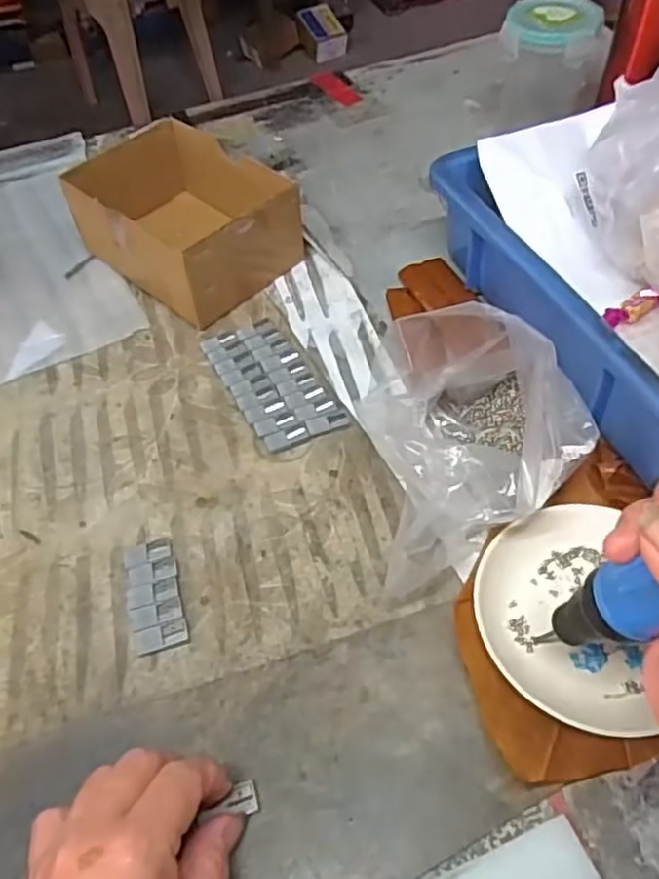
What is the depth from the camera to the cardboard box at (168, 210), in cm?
55.8
